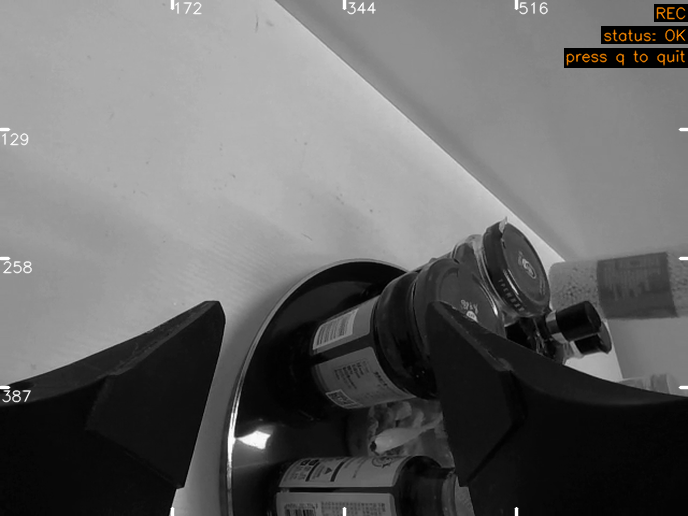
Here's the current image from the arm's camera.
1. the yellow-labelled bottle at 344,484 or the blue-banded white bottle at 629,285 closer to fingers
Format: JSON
{"answer": "yellow-labelled bottle"}
